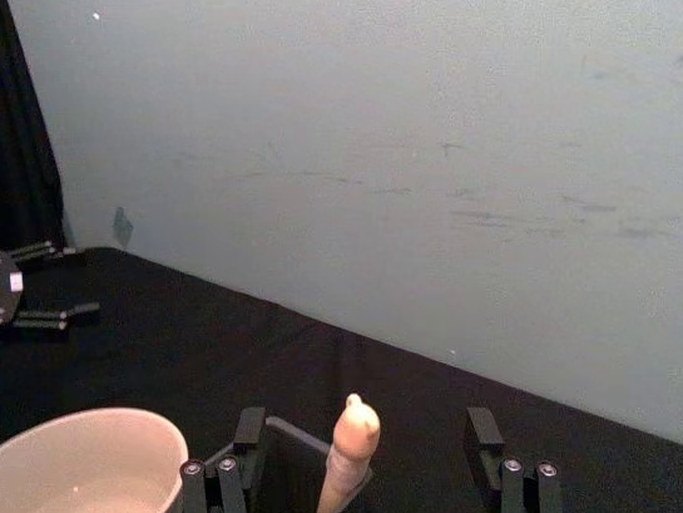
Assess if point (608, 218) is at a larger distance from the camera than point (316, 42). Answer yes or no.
No.

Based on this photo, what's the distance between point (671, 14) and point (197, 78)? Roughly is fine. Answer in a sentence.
Measured in 3D, the distance from point (671, 14) to point (197, 78) is 50 cm.

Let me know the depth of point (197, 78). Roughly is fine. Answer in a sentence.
Point (197, 78) sits 62 cm from the camera.

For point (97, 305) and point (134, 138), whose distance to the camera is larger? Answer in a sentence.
Between point (97, 305) and point (134, 138), the more distant from the lens is point (134, 138).

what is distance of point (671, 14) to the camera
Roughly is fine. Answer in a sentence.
Along the camera's viewing axis, point (671, 14) is 32 cm out.

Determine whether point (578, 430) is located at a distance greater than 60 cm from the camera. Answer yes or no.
No.

